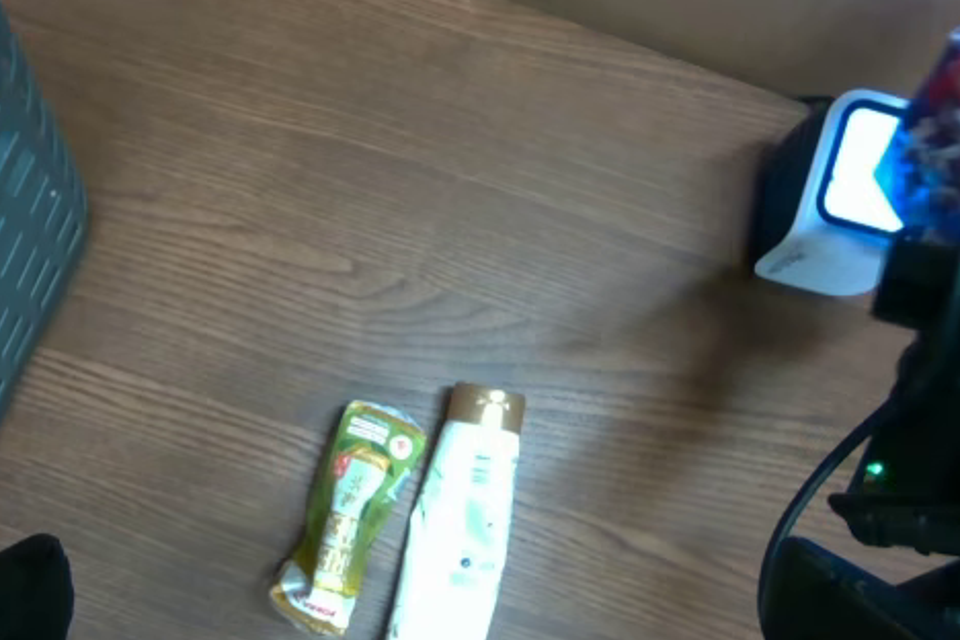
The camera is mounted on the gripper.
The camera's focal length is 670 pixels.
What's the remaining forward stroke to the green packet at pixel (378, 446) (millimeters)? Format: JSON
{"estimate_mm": 259}
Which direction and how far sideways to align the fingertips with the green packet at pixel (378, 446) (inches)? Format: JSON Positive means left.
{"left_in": 0.7}
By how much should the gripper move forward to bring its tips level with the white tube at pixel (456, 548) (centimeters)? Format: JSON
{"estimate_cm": 23.8}
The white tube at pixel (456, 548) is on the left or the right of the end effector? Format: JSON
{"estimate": "right"}
